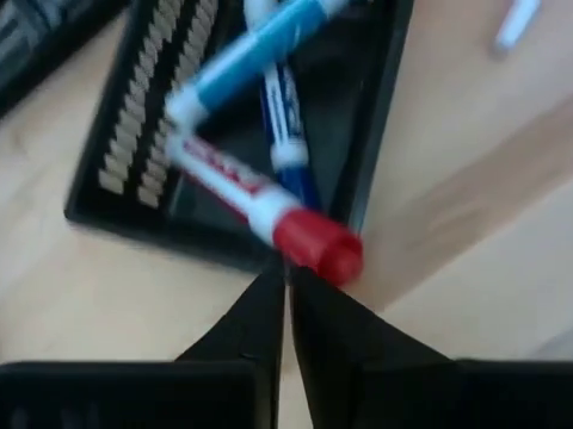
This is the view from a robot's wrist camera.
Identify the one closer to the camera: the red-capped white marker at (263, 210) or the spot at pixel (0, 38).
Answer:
the red-capped white marker at (263, 210)
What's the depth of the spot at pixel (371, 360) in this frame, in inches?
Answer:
2.3 inches
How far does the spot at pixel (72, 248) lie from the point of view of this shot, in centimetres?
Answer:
20.3 centimetres
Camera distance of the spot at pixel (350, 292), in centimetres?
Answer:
17.0 centimetres
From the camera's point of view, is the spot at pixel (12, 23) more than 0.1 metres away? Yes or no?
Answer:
yes
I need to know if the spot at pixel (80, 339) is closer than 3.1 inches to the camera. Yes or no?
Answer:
no
